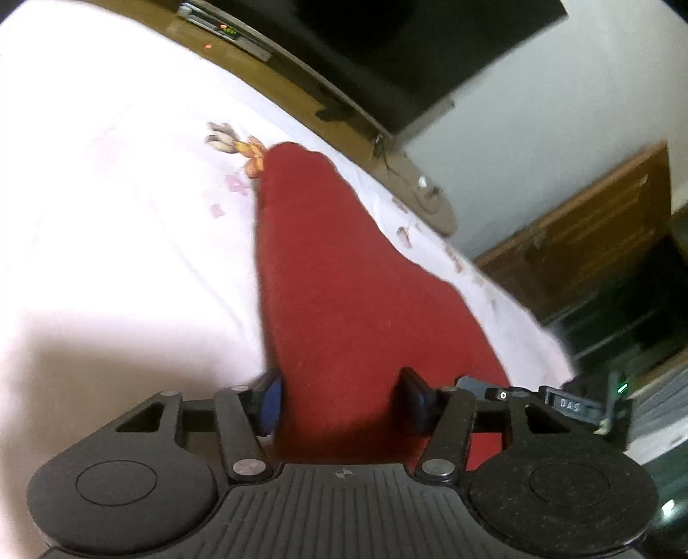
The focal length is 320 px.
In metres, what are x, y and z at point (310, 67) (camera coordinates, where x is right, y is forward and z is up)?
(-0.077, 0.611, 0.542)

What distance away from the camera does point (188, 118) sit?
181 millimetres

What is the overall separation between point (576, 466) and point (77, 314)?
0.516ft

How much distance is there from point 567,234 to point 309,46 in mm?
1499

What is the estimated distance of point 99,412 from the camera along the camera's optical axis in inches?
3.22

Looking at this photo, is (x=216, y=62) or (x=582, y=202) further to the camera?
(x=582, y=202)

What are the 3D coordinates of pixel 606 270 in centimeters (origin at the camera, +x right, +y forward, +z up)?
(173.1, 156.0, 17.3)

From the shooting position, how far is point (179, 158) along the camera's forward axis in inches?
6.30

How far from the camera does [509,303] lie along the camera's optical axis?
759 millimetres

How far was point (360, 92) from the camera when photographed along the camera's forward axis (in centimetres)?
68.6

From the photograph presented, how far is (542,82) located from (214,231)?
1349 millimetres

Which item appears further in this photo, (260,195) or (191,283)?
(260,195)

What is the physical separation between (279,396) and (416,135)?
1.193 m

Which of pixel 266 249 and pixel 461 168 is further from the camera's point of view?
pixel 461 168

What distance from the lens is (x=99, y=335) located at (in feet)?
0.299

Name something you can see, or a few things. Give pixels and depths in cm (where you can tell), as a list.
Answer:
- printed flower [250,151]: 22.0 cm
- white bedsheet [108,194]: 11.4 cm
- wooden cabinet [581,241]: 138.7 cm
- small red garment [340,280]
- dark TV screen [409,43]: 56.9 cm

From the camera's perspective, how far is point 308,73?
629 mm

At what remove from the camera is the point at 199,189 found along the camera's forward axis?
16.3cm
